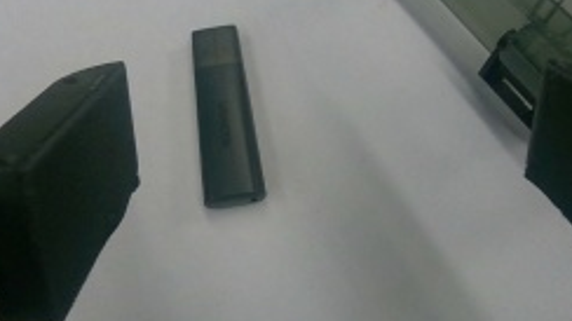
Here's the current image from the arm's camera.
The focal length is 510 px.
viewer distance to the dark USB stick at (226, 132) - 155 millimetres
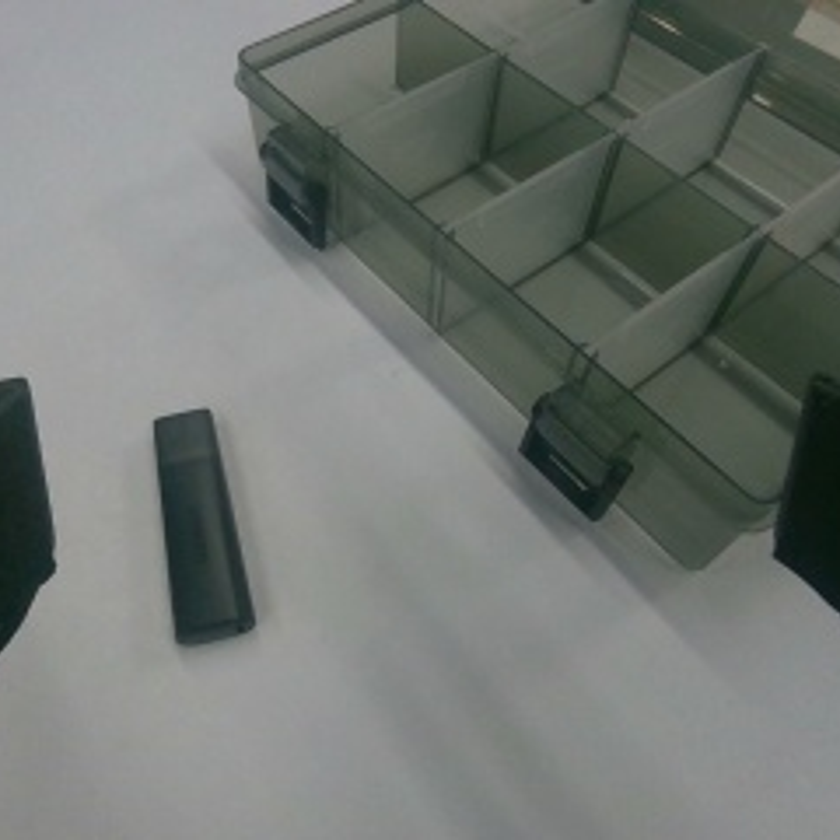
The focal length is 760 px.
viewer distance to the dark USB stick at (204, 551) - 179 millimetres
